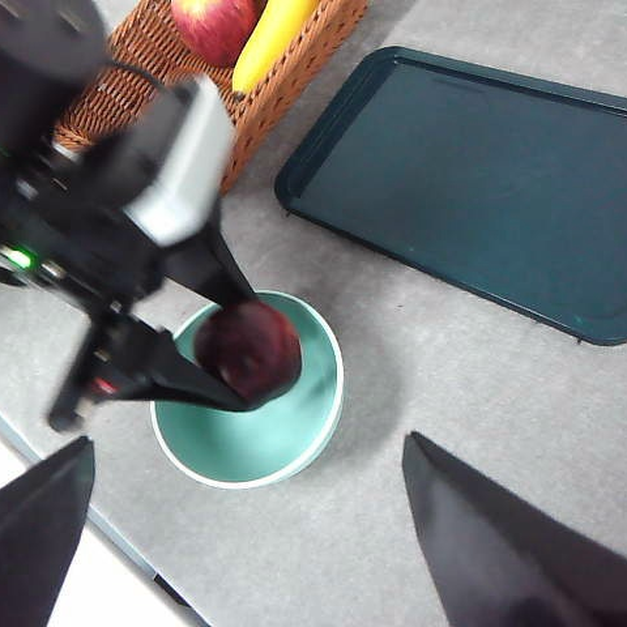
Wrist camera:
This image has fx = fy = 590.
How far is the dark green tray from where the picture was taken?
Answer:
About 40.2 centimetres from the camera.
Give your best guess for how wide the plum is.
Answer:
I'd put it at 5.2 centimetres.
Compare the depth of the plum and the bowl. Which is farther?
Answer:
My answer is the bowl.
